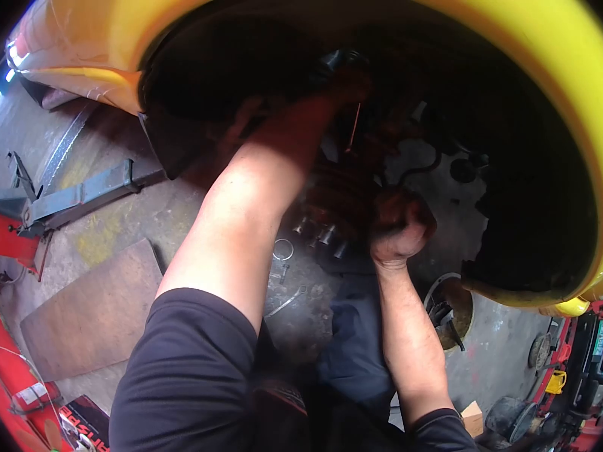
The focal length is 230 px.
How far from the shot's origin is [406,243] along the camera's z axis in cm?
23.2

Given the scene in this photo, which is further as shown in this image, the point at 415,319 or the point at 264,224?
the point at 415,319

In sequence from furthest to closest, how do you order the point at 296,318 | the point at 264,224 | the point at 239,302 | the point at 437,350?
1. the point at 296,318
2. the point at 437,350
3. the point at 264,224
4. the point at 239,302

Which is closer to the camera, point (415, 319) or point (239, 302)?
point (239, 302)

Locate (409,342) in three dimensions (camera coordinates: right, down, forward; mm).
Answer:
(151, 164, 271)

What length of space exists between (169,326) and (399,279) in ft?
0.87

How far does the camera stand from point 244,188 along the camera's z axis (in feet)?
0.65

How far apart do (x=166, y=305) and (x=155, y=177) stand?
2.804ft

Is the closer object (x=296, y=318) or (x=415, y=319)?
(x=415, y=319)

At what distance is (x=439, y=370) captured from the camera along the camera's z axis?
0.832 feet

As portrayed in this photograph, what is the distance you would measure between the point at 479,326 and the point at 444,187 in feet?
2.62

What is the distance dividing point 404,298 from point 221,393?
0.821 feet

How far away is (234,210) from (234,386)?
0.14 metres

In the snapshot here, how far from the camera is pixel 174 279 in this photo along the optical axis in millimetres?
151

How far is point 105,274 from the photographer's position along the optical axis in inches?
24.14

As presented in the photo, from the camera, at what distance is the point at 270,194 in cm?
21.5

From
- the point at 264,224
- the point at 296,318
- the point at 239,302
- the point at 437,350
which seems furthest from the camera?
the point at 296,318

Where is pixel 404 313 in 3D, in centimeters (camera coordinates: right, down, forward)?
(13.9, 11.8, 27.6)

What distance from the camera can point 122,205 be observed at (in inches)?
28.64

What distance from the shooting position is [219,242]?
171mm

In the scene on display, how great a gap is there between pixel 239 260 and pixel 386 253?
17.1cm

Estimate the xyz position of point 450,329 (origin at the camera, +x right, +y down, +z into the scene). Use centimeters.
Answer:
(67.1, 46.2, 81.3)

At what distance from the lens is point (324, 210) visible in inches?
17.56
